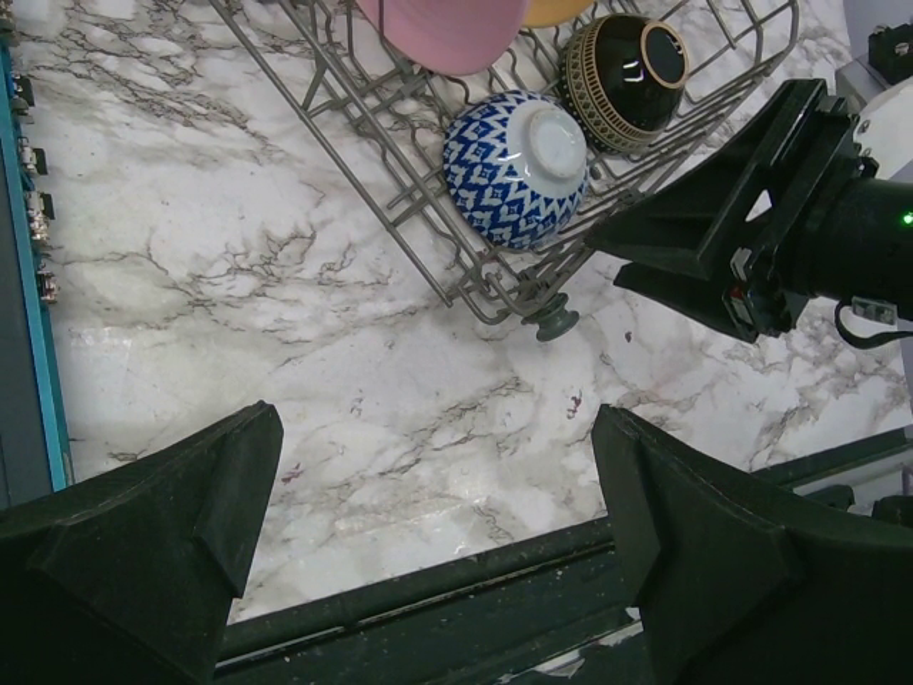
Measured across, the blue-patterned bowl at column 515, row 150 comes to 4 in.
